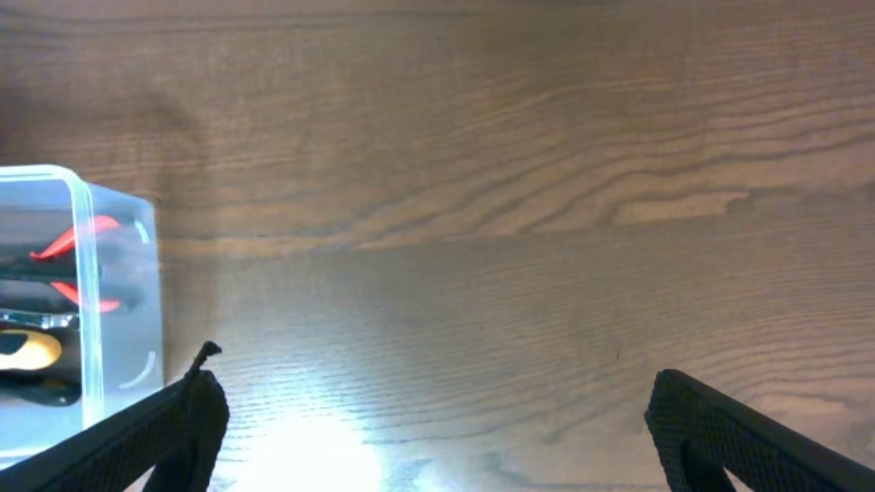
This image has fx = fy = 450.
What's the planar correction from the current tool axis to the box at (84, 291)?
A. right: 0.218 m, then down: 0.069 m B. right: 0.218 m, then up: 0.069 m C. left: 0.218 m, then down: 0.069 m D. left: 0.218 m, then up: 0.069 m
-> C
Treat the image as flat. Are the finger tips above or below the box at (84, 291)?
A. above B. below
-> B
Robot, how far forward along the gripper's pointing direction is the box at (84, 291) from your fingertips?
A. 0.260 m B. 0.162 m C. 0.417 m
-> B
